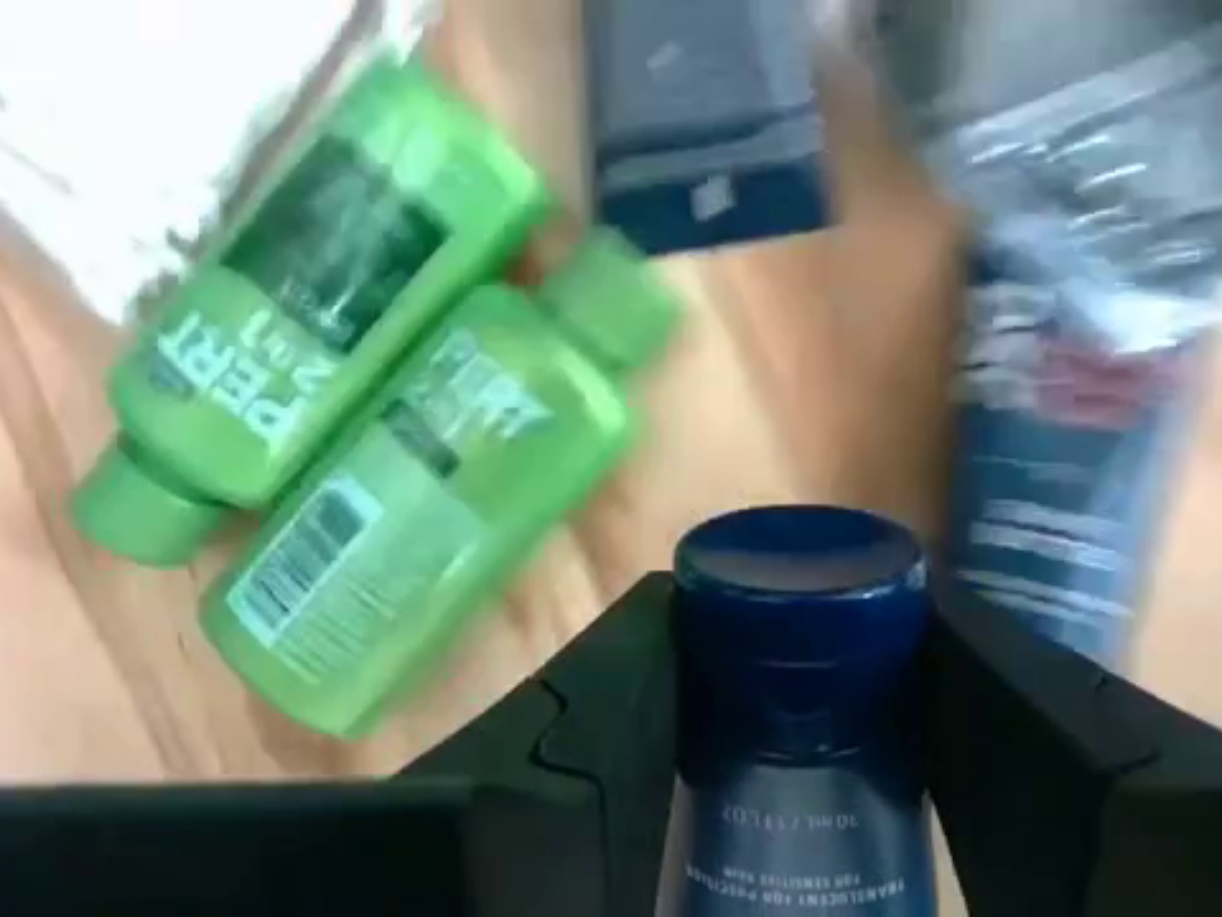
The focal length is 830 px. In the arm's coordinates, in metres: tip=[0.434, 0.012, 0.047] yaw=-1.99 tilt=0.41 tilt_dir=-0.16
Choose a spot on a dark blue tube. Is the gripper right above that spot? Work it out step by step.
Dark blue tube: pixel (798, 742)
Going straight down, the gripper lands at: (803, 600)
Offset right in the image ≈ 0.000 m
Offset up in the image ≈ -0.011 m
Image right, in the arm's axes = (cos(yaw), sin(yaw)) = (cos(-1.99), sin(-1.99)) = (-0.407, -0.913)
Image up, in the arm's axes = (-sin(yaw), cos(yaw)) = (0.913, -0.407)
Move = offset right × image right + offset up × image up = 0.000 × (-0.407, -0.913) + (-0.011) × (0.913, -0.407) = (-0.010, 0.004) m
New position = tip + move = (0.434, 0.012) + (-0.010, 0.004) = (0.424, 0.016) m
Distance to move = √((-0.010)² + 0.004²) = 0.011 m
Lined up (within 0.02 m)? 0.011 < 0.02, so yes
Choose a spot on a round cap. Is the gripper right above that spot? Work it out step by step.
Round cap: pixel (798, 566)
Going straight down, the gripper lands at: (803, 600)
Offset right in the image ≈ -0.001 m
Offset up in the image ≈ 0.006 m
Image right, in the arm's axes = (cos(yaw), sin(yaw)) = (cos(-1.99), sin(-1.99)) = (-0.407, -0.913)
Image up, in the arm's axes = (-sin(yaw), cos(yaw)) = (0.913, -0.407)
Move = offset right × image right + offset up × image up = -0.001 × (-0.407, -0.913) + 0.006 × (0.913, -0.407) = (0.006, -0.002) m
New position = tip + move = (0.434, 0.012) + (0.006, -0.002) = (0.440, 0.010) m
Distance to move = √(0.006² + (-0.002)²) = 0.006 m
Lined up (within 0.02 m)? 0.006 < 0.02, so yes
